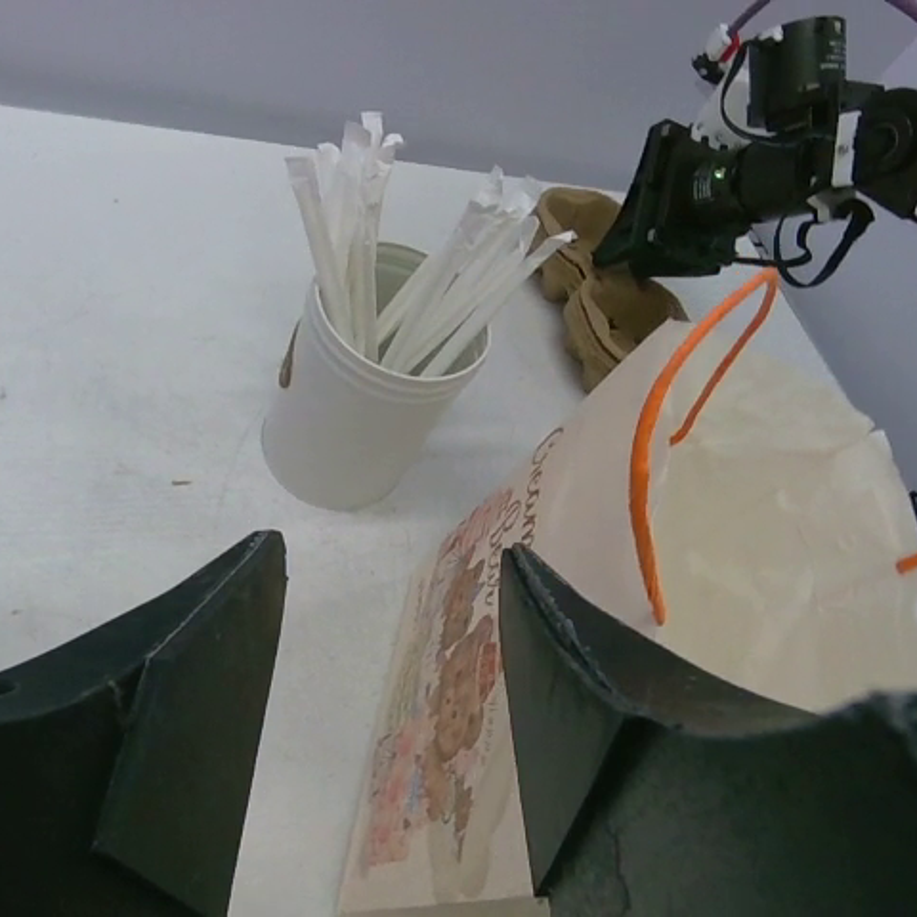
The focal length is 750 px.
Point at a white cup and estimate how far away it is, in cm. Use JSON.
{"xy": [348, 425], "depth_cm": 44.0}
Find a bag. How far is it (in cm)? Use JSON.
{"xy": [738, 524], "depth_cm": 37.0}
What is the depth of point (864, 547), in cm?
30.9
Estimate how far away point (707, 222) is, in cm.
55.1
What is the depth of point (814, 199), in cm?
47.6
